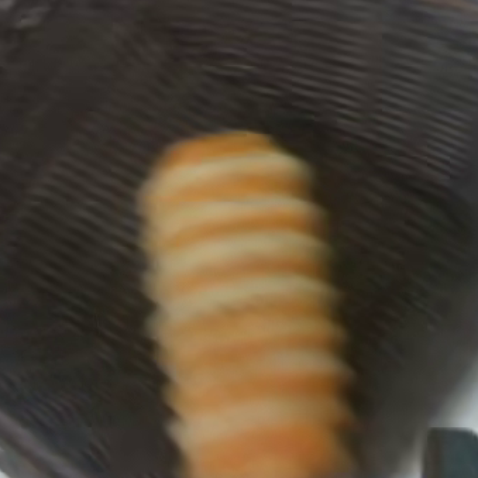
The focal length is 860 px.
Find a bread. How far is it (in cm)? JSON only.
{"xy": [243, 398], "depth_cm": 28.2}
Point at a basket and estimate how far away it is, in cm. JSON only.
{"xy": [11, 100], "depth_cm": 39.8}
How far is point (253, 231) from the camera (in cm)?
30.5
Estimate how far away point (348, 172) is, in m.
0.364
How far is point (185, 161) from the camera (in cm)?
32.0
